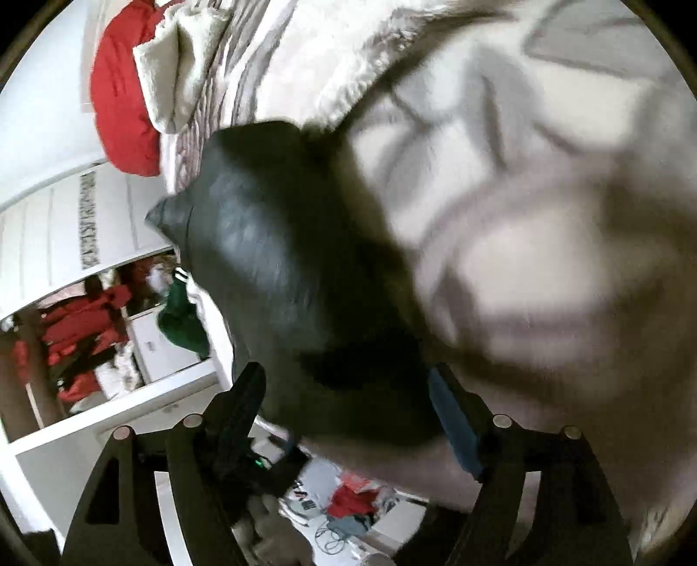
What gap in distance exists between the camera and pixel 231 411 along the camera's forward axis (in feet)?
0.270

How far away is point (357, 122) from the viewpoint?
12.6 cm

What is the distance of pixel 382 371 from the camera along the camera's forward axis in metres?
0.129

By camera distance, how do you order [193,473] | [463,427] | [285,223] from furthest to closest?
[285,223] → [463,427] → [193,473]

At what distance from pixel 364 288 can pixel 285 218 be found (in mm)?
51

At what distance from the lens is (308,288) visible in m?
0.121

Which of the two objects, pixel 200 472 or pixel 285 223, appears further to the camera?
pixel 285 223

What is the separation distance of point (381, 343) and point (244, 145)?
137 mm

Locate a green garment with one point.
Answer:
(181, 317)

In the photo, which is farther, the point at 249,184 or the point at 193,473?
the point at 249,184

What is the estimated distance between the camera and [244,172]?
12.6cm

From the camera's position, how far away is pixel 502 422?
72 mm

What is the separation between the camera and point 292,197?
0.125m

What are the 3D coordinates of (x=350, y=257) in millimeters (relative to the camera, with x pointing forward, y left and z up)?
(132, 1, 19)

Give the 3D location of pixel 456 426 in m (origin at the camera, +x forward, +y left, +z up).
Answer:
(0.082, -0.037, -0.047)

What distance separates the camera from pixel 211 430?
7.1cm

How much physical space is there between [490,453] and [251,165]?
16.7cm
